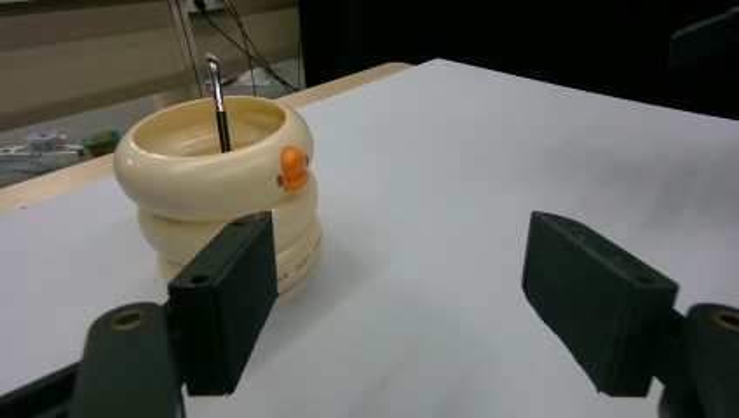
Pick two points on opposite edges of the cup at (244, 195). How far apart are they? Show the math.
Real size ~ 9.3 cm
Endpoints: (136, 205), (318, 189)
Apparent size = sqrt((318 - 136)**2 + (205 - 189)**2) = 183 px
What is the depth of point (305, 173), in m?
0.195
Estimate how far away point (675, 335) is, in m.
0.065
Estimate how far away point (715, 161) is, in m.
0.369
